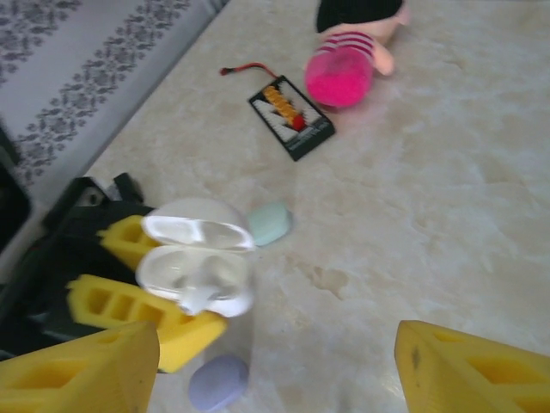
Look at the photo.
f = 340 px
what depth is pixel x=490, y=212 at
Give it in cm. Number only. 32.0
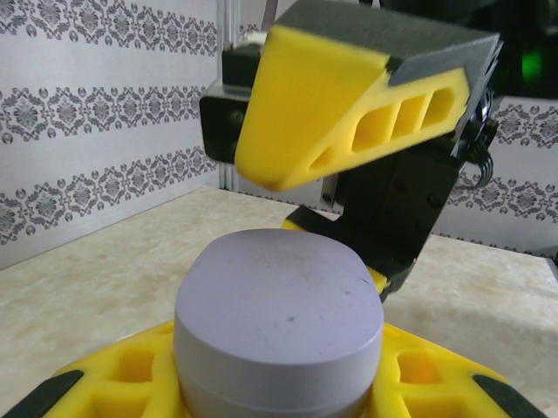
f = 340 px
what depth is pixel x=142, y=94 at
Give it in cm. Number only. 63.3
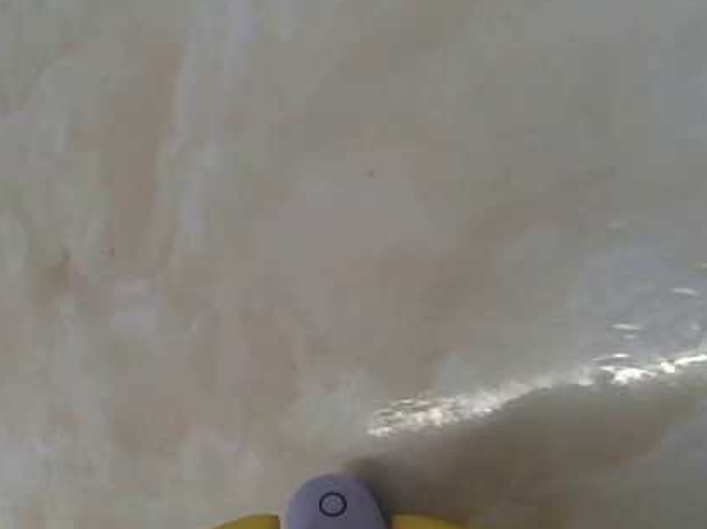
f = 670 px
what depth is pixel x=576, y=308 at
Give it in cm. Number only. 8.4
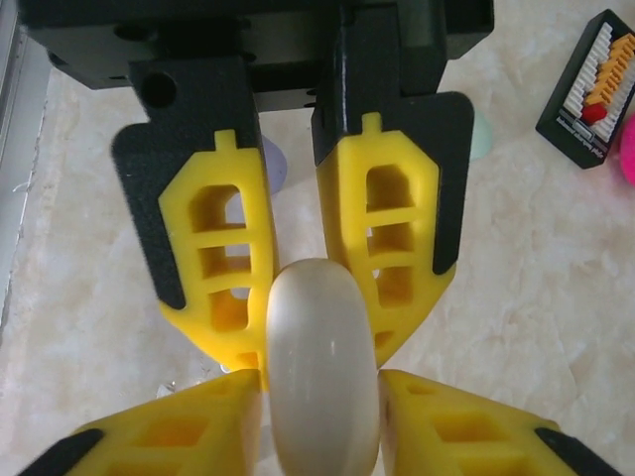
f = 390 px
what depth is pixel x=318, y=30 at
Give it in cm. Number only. 7.2
